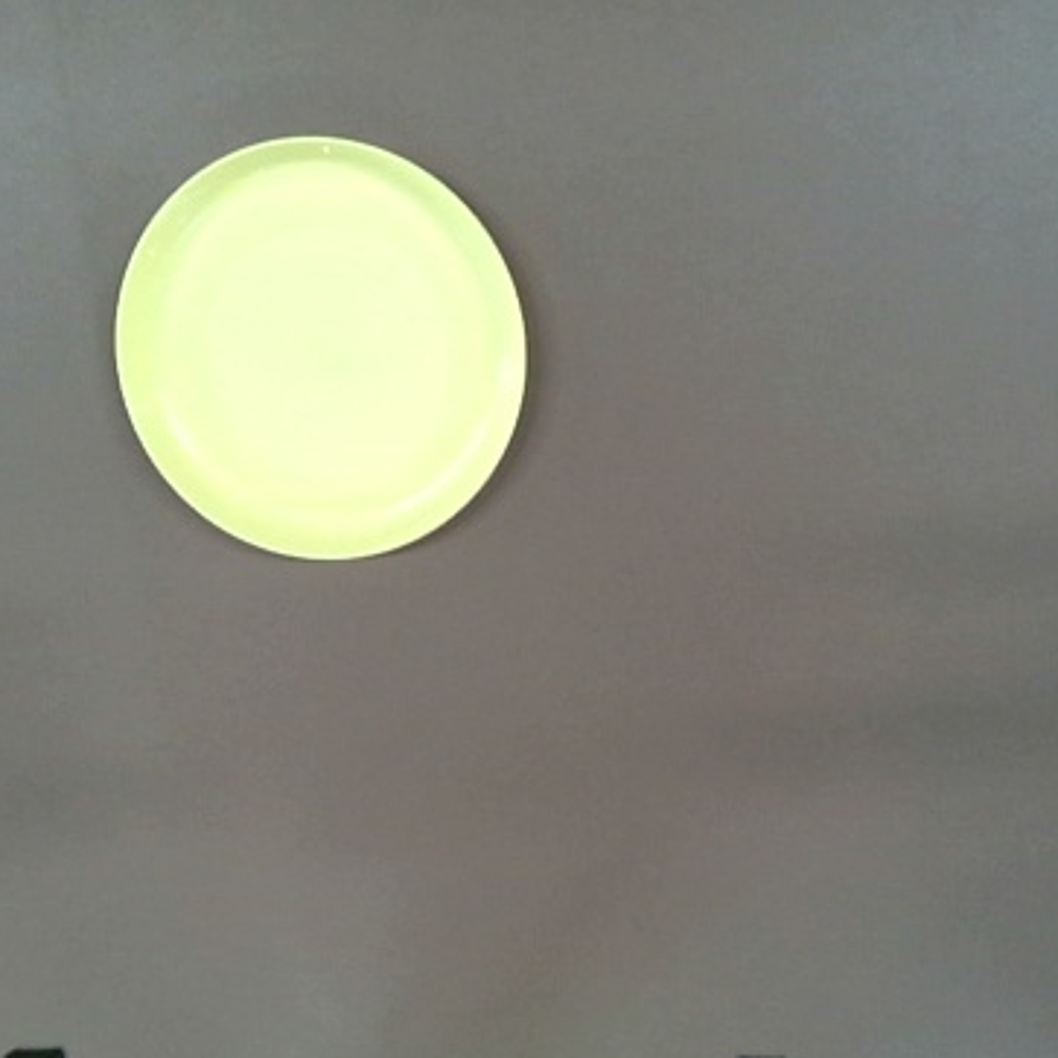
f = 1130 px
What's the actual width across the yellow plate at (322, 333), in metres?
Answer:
Side to side, the width of the yellow plate at (322, 333) is about 0.184 metres.
